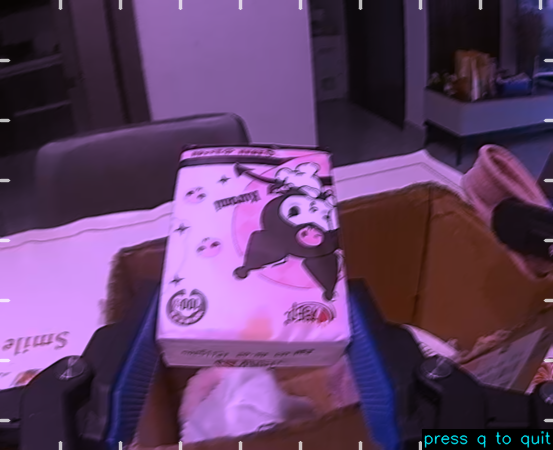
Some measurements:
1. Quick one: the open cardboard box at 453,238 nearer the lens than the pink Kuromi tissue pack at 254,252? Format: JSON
{"estimate": false}
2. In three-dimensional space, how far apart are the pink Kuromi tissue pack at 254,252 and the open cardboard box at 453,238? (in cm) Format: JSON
{"estimate_cm": 21.4}
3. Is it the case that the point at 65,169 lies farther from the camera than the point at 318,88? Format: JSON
{"estimate": false}
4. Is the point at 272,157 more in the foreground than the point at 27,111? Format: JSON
{"estimate": true}
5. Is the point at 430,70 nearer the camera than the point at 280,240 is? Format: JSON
{"estimate": false}
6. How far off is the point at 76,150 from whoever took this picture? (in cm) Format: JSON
{"estimate_cm": 60.3}
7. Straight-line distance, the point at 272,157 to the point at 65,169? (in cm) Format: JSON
{"estimate_cm": 57.8}
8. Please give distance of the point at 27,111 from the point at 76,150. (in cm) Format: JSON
{"estimate_cm": 281.1}
